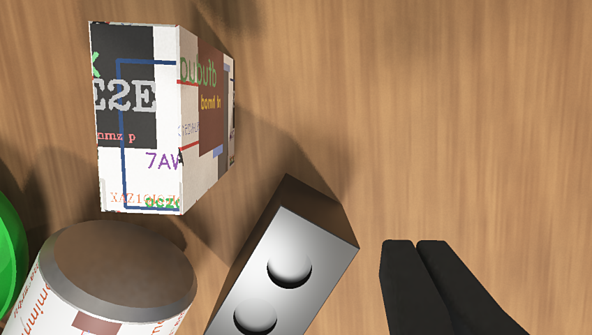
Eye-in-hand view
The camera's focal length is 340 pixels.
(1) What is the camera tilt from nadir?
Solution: About 11°.
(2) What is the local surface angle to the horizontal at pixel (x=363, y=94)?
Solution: About 0°.
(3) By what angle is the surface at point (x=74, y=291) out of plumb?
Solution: About 44°.
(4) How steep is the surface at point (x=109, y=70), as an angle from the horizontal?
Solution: About 0°.
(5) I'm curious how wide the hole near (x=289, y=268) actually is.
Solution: About 0.019 meters.
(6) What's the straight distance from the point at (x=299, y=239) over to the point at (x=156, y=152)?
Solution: About 0.066 meters.
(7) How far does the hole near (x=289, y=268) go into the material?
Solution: About 0.005 meters.
